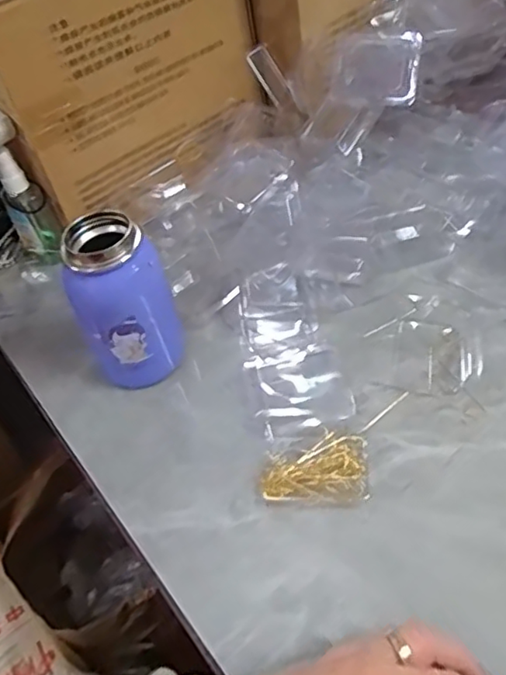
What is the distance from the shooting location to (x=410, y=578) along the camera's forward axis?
1.297 ft

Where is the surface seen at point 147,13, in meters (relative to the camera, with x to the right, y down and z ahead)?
(-0.103, -0.316, 0.544)

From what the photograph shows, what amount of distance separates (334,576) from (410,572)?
0.048 metres

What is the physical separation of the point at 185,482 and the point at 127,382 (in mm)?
101

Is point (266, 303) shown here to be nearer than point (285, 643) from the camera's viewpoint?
No

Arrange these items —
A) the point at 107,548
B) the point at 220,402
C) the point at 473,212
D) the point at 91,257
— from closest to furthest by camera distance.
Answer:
the point at 91,257, the point at 220,402, the point at 473,212, the point at 107,548

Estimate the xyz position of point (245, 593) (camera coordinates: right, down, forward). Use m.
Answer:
(-0.004, 0.156, 0.407)

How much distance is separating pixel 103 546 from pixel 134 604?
17.3 cm

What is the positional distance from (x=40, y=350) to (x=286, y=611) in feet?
1.049

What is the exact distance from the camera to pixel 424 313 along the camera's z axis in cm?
52.4

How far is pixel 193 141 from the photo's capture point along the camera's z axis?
0.661 meters

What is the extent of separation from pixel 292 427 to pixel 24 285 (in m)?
0.327

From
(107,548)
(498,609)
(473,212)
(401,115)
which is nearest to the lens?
(498,609)

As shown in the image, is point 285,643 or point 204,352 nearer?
point 285,643

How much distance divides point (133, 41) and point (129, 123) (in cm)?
8.3

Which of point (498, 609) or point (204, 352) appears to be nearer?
point (498, 609)

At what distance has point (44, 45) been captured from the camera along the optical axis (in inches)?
19.69

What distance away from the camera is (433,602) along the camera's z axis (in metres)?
0.384

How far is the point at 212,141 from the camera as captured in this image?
67.2 centimetres

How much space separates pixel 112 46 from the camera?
0.540 m

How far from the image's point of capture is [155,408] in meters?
0.508

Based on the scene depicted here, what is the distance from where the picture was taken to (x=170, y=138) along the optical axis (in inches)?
25.18

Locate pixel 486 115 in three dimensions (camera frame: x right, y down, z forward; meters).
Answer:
(0.283, -0.266, 0.677)
